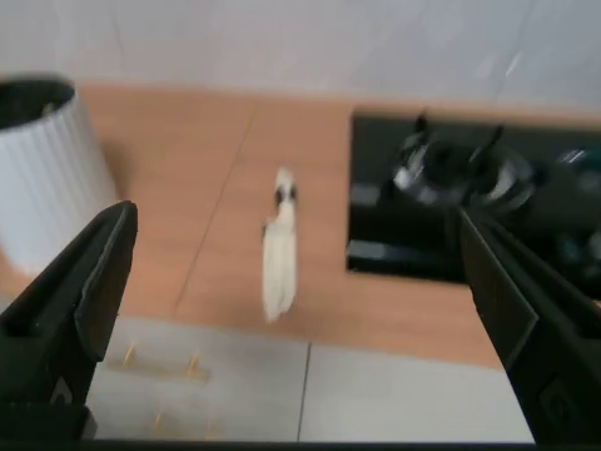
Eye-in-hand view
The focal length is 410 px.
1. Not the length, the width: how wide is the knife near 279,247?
4.5 centimeters
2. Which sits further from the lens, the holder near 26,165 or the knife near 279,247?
The knife
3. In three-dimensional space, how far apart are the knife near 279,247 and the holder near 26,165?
30.0 centimeters
